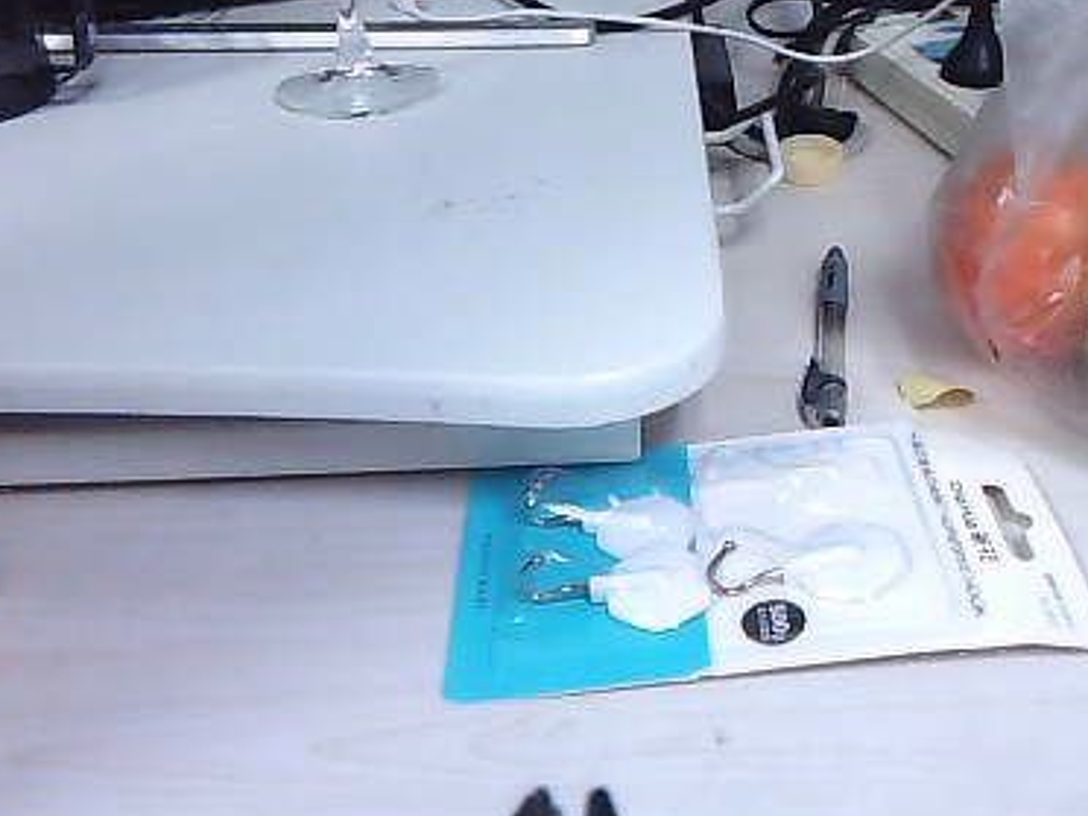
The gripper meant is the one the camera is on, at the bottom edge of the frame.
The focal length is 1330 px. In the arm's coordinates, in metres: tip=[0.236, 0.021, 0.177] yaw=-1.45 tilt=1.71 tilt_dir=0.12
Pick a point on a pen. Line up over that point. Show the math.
Pen: at (832, 334)
Where the gripper would land: below the image
Gap right in the image ≈ 0.048 m
Gap up in the image ≈ 0.383 m
Image right, in the arm's axes = (cos(yaw), sin(yaw)) = (cos(-1.45), sin(-1.45)) = (0.121, -0.993)
Image up, in the arm's axes = (-sin(yaw), cos(yaw)) = (0.993, 0.121)
Move = gap right × image right + gap up × image up = 0.048 × (0.121, -0.993) + 0.383 × (0.993, 0.121) = (0.386, -0.001) m
Goal = tip + move = (0.236, 0.021) + (0.386, -0.001) = (0.622, 0.020) m
Length of the move = √(0.386² + (-0.001)²) = 0.386 m
Already lined up (within 0.02 m)? 0.386 ≥ 0.02, so no
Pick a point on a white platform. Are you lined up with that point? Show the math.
White platform: at (238, 250)
Where the gripper would land: below the image
Gap right in the image ≈ -0.160 m
Gap up in the image ≈ 0.353 m
Image right, in the arm's axes = (cos(yaw), sin(yaw)) = (cos(-1.45), sin(-1.45)) = (0.121, -0.993)
Image up, in the arm's axes = (-sin(yaw), cos(yaw)) = (0.993, 0.121)
Move = gap right × image right + gap up × image up = -0.160 × (0.121, -0.993) + 0.353 × (0.993, 0.121) = (0.331, 0.202) m
Goal = tip + move = (0.236, 0.021) + (0.331, 0.202) = (0.567, 0.223) m
Length of the move = √(0.331² + 0.202²) = 0.388 m
Lined up (within 0.02 m)? 0.388 ≥ 0.02, so no
